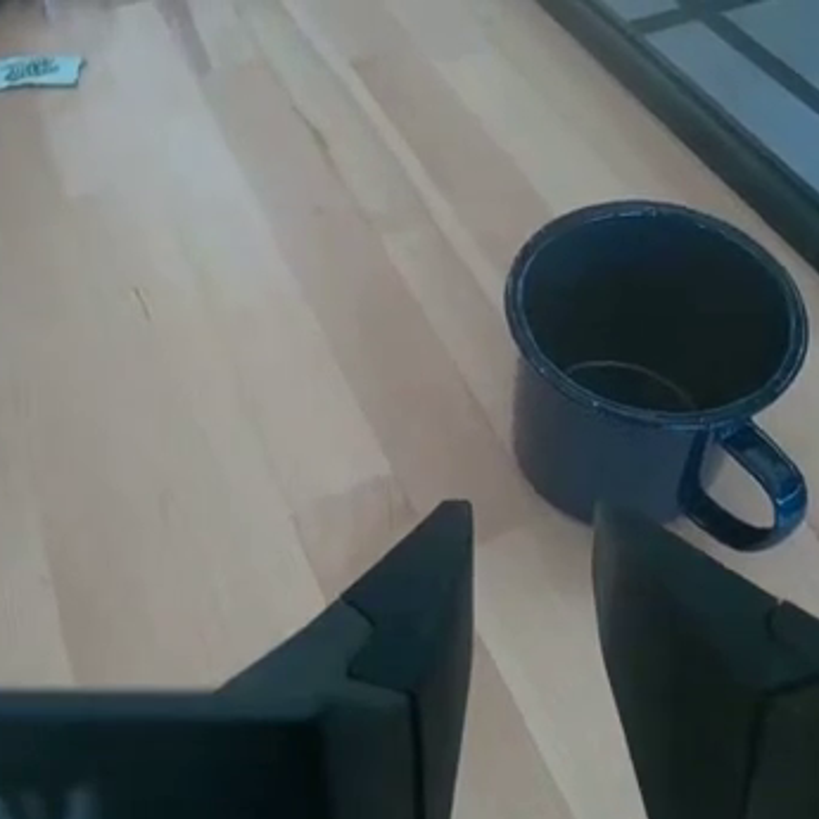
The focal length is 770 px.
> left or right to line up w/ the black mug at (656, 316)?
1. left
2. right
2
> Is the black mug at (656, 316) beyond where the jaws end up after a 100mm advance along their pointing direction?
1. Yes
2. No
1
